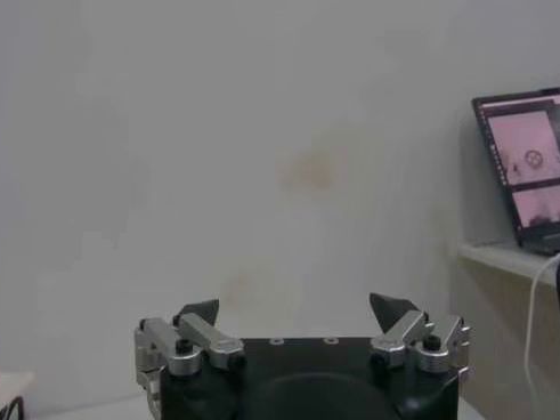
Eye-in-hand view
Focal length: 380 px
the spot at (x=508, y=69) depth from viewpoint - 27 inches
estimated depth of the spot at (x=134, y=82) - 22 inches
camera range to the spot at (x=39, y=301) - 22 inches
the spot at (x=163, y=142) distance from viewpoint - 23 inches
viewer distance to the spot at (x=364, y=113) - 25 inches
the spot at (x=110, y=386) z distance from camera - 23 inches
